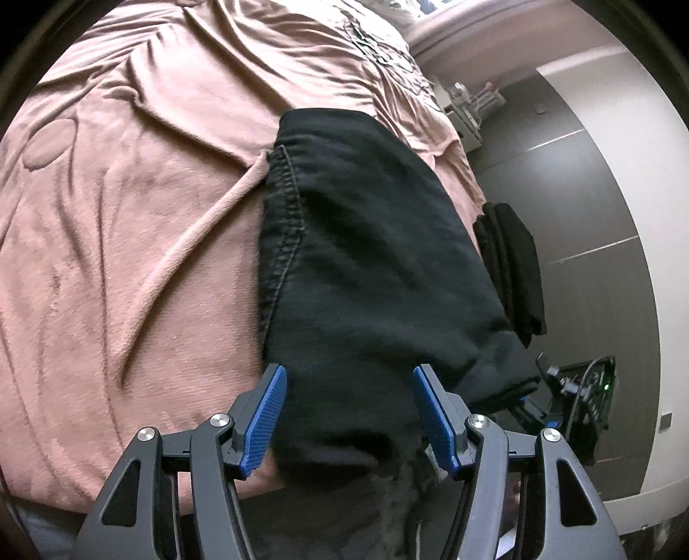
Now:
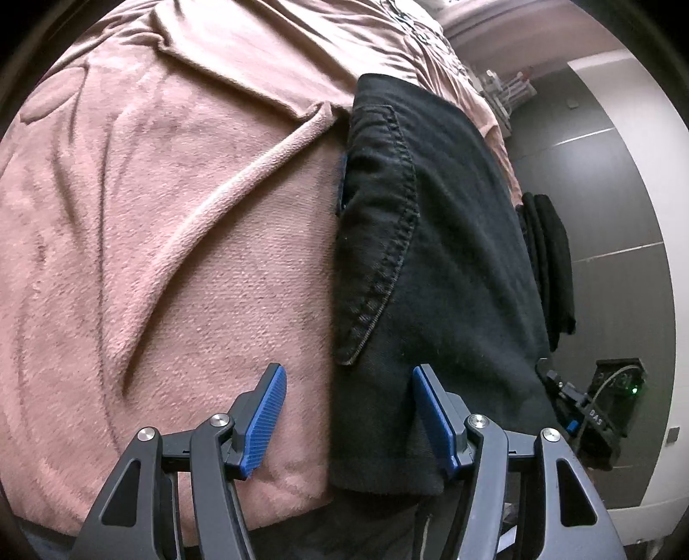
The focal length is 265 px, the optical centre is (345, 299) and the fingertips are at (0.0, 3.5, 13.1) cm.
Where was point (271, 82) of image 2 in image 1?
[226, 132]
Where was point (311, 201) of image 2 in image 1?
[258, 236]
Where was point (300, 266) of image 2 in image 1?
[250, 289]
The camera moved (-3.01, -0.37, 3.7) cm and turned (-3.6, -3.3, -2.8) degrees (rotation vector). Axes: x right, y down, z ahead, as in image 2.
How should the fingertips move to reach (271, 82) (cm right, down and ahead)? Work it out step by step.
Same point in image 1: (226, 132)
Lens distortion: too large to triangulate
Estimated depth ≈ 13.6 cm
Right of the camera ≈ -5.3 cm
Down from the camera ≈ -15.4 cm
Offset = (right, down, depth) - fingertips = (-5.3, -15.4, 13.6) - (0.0, 3.5, 13.1) = (-5.3, -18.9, 0.5) cm
Between the fingers? no
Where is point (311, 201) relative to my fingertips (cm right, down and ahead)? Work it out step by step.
Same point in image 1: (258, 236)
Lens distortion: too large to triangulate
Estimated depth ≈ 15.0 cm
Right of the camera ≈ -2.0 cm
Down from the camera ≈ -5.8 cm
Offset = (right, down, depth) - fingertips = (-2.0, -5.8, 15.0) - (0.0, 3.5, 13.1) = (-2.0, -9.3, 1.9) cm
Between the fingers? no
